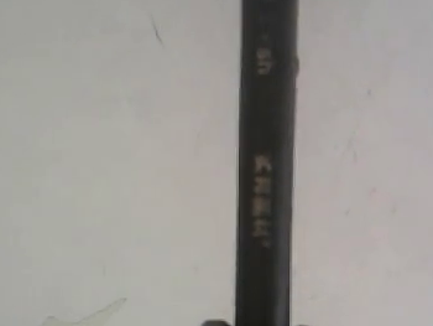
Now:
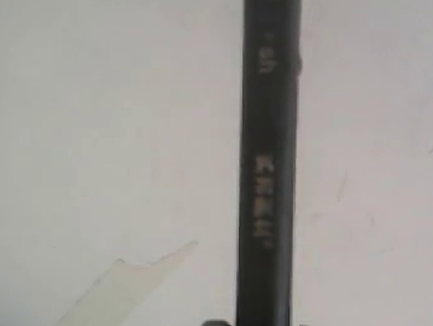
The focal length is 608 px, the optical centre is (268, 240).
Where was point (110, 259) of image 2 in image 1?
[41, 316]
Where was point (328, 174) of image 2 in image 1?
hidden
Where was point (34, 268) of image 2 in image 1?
out of view
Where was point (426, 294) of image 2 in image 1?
out of view
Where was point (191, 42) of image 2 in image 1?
[102, 121]
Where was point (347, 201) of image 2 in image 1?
hidden
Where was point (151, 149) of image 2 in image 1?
[72, 217]
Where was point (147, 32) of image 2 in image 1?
[58, 114]
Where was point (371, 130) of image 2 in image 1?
hidden
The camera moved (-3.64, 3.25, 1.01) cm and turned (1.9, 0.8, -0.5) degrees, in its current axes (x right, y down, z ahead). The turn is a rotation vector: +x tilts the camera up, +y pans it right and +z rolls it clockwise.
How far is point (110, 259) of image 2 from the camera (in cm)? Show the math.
In image 1: (41, 316)
Lens distortion: small
Corrected for the turn = (41, 316) rotated by (-1.9, -0.8, 0.5) degrees = (29, 335)
Shift in x = 29 - 110 = -81 px
Pixels from centre = 29 - 268 = -239 px
Depth = (focal length × move right - pixels from centre × move ahead) / shift = (608 × (-3.64) - (-239) × 1.01) / (-81) = (-2213.12 - (-241.39)) / (-81) = -1971.73 / (-81) = 24.3 cm
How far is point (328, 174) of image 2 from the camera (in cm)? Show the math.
In image 1: hidden, so can't triangulate
Depth ≈ 24.8 cm
